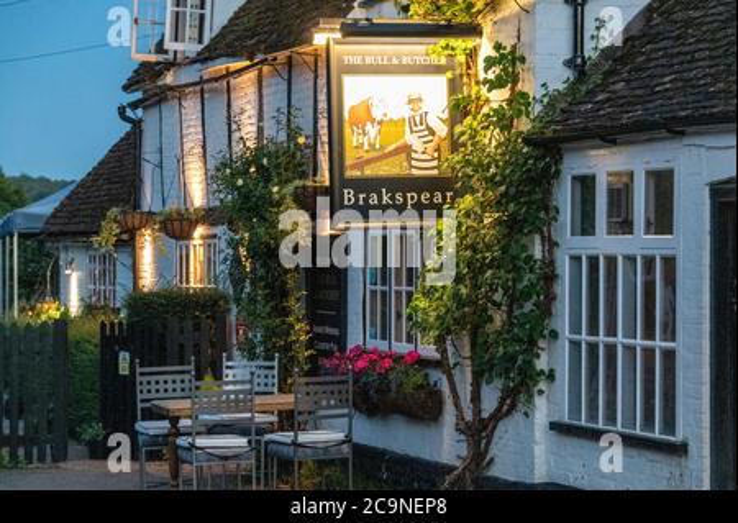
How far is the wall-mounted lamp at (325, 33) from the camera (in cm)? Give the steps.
Edges: (312, 34), (341, 34)
Real span ≈ 24.4 cm
Apparent span = 341 − 312 = 29 px
Focal length ≈ 1740 px
Distance = focal length × real span ÷ apparent span = 1740 × 24.4 ÷ 29 = 1464.0 cm
